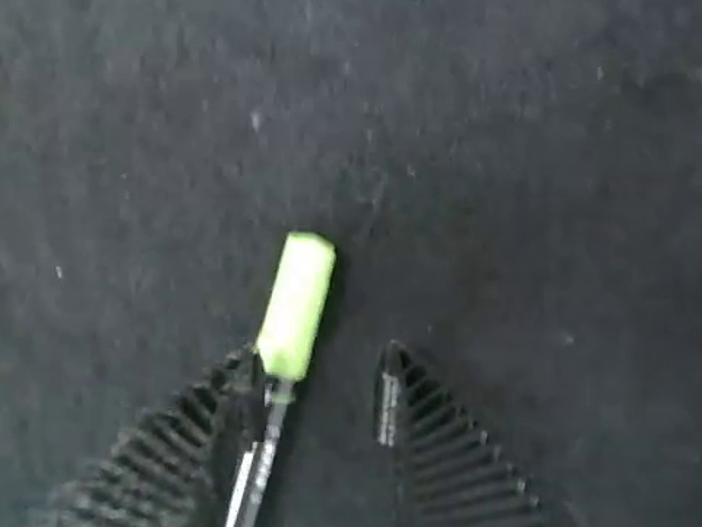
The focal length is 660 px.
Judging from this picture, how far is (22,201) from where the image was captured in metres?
0.133

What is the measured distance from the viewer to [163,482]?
0.093m

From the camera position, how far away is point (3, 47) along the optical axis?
5.08 inches

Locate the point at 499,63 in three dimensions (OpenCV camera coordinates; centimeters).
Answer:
(2.8, -3.7, 12.6)

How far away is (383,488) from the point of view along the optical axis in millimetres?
139

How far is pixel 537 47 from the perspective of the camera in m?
0.125

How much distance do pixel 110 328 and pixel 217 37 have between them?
6.2 centimetres

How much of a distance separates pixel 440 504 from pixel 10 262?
9.9 centimetres

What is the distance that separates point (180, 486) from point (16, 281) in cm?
6.8

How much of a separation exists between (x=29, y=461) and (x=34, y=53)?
0.279ft

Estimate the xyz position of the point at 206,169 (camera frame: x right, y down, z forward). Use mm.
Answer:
(-28, -19, 130)

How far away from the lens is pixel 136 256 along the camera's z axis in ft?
0.437

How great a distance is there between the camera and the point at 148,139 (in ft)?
0.427

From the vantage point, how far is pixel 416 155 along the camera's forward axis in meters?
0.128

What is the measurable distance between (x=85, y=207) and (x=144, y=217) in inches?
0.47

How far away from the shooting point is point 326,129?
0.422ft

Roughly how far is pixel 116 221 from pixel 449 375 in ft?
0.244

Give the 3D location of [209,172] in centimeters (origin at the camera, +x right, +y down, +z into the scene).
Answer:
(-2.8, -1.8, 13.0)
